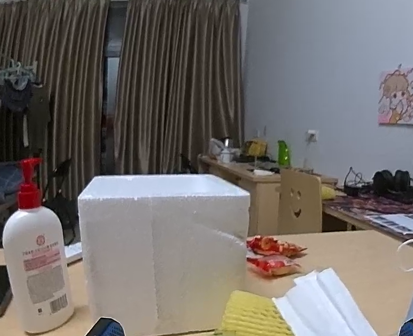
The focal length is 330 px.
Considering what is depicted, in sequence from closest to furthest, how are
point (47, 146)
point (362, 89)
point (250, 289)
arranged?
point (250, 289), point (362, 89), point (47, 146)

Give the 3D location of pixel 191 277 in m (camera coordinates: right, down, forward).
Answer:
(-0.018, 0.113, 0.327)

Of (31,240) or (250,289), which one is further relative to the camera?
(250,289)

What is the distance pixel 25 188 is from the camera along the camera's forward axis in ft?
1.046

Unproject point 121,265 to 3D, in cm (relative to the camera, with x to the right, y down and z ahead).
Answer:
(-8.8, 9.4, 30.9)

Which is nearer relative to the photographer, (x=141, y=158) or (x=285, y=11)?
(x=285, y=11)

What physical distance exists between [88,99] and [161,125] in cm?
93.8

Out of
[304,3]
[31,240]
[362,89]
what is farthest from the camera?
[304,3]

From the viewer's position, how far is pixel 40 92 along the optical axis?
10.428 ft

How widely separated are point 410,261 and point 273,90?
8.831ft

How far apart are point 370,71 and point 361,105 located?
0.706ft

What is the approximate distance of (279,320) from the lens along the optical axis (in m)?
0.279

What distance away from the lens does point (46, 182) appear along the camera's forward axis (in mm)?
3527

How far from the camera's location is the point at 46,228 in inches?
13.00

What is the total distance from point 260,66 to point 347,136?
1804mm

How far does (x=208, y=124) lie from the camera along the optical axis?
3880 millimetres

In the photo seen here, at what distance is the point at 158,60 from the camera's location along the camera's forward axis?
3684 millimetres

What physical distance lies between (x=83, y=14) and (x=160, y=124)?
172.5 cm

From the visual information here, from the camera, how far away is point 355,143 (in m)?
1.802

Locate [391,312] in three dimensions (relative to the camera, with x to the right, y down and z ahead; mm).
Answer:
(250, 193, 357)

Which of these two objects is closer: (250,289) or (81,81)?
(250,289)

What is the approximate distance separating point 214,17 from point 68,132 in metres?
2.210

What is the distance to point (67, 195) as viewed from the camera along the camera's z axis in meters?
3.606
